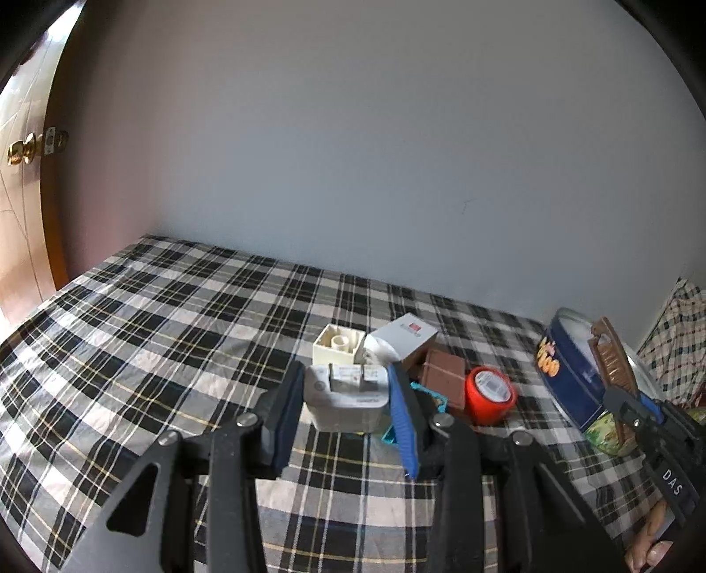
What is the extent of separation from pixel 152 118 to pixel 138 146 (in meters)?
0.059

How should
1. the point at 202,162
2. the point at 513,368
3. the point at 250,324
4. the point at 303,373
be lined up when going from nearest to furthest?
the point at 303,373 < the point at 250,324 < the point at 513,368 < the point at 202,162

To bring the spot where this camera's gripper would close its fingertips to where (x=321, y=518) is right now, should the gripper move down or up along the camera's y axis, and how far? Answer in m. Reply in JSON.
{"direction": "down", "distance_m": 0.091}

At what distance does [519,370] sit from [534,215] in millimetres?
250

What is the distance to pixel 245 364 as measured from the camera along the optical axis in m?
0.212

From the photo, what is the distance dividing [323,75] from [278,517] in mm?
466

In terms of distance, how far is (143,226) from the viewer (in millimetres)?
386

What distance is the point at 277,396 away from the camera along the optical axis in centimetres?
9.0

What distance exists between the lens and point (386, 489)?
142mm

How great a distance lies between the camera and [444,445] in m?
0.068

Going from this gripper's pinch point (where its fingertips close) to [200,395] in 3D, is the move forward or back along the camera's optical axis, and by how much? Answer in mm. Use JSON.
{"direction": "forward", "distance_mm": 41}

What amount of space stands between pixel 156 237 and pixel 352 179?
344mm

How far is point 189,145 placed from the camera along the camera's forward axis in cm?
32.5

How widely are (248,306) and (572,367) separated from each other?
0.382 m

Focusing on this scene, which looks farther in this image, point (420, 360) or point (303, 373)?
point (420, 360)

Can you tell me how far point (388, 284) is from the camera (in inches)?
16.06

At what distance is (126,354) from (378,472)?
0.739 ft

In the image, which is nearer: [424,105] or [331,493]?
[331,493]

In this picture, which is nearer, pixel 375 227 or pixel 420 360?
pixel 420 360

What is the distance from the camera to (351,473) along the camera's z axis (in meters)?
0.149

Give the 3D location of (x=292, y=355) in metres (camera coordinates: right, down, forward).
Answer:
(-0.047, 0.049, 0.235)

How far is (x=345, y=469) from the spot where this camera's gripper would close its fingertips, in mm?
78

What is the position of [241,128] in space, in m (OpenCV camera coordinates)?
(-0.153, -0.254, 0.316)

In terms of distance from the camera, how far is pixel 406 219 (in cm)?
37.1

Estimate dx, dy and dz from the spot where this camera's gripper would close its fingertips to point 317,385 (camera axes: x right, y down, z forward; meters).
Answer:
(-0.012, 0.002, -0.018)

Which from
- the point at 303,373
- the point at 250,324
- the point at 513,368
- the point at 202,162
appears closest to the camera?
the point at 303,373

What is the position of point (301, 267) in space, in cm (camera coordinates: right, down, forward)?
(-6.4, -5.0, 39.4)
